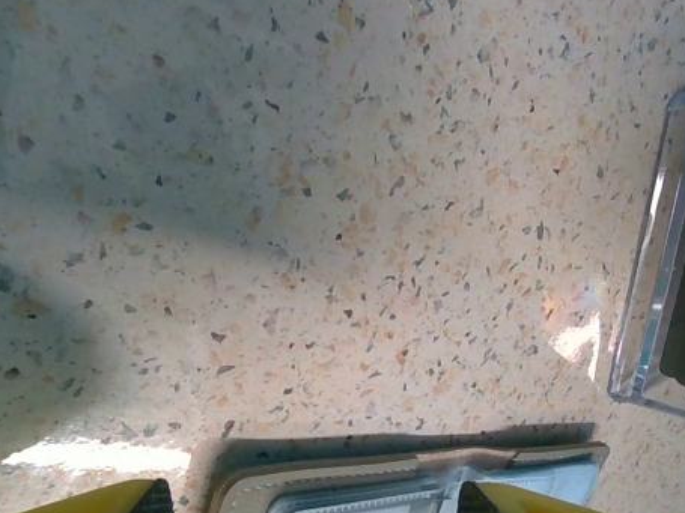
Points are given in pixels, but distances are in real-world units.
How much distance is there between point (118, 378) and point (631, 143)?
15.2 centimetres

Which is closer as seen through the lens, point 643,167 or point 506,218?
point 506,218

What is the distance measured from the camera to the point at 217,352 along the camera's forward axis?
0.11 m

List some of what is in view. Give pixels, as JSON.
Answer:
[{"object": "clear box", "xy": [669, 235]}]

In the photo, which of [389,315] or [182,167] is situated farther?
[389,315]

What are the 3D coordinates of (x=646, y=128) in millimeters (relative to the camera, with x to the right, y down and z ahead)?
(88, -37, 176)

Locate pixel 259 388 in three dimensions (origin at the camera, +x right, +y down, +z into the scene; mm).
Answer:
(-17, 28, 121)

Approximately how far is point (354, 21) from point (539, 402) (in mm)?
135

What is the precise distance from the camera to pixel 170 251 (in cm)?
10.1

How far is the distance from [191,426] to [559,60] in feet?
0.39

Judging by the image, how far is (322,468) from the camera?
0.430ft

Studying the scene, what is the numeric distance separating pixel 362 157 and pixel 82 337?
0.06 m

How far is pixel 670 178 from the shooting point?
19.2cm

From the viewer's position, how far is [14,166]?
83 mm

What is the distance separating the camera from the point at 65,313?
0.305 ft

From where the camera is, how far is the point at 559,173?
15.8 centimetres

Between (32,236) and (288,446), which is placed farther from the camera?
(288,446)

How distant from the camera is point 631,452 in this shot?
9.68 inches
